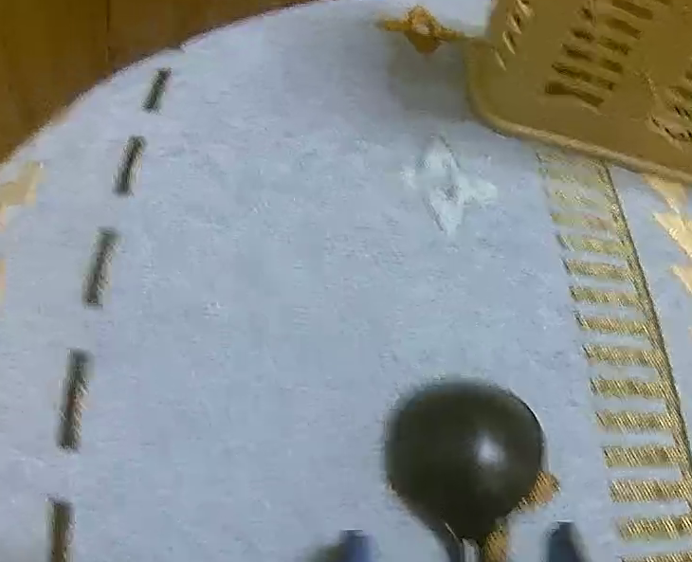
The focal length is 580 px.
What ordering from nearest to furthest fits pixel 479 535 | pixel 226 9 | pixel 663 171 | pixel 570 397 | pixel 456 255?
1. pixel 479 535
2. pixel 570 397
3. pixel 456 255
4. pixel 663 171
5. pixel 226 9

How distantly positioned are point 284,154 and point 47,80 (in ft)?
1.048

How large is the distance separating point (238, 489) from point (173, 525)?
0.018m

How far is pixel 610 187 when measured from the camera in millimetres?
206

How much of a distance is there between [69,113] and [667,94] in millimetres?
220

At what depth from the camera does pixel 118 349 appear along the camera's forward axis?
14.8cm

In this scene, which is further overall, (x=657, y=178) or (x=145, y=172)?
(x=657, y=178)

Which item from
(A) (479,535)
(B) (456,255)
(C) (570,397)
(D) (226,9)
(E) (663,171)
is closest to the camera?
(A) (479,535)

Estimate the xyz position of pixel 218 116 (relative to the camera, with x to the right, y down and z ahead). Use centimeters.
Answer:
(-4.7, -6.0, 20.2)

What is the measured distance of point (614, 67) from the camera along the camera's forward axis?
0.184 metres

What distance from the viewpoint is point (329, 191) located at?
0.610 feet

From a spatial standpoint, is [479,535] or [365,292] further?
[365,292]

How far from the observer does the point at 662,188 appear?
0.213 meters

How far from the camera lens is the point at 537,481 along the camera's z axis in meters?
0.124

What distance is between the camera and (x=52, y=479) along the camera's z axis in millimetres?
127

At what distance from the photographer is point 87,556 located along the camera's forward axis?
0.384ft

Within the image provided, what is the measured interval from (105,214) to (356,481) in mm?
113

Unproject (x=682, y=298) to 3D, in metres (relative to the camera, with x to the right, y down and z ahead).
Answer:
(0.116, 0.002, 0.180)

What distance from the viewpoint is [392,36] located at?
0.804 feet

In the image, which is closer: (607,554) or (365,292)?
(607,554)

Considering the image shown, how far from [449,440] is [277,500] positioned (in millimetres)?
44

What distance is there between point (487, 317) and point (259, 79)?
0.420ft

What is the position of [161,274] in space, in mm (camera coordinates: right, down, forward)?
(-53, -4, 163)
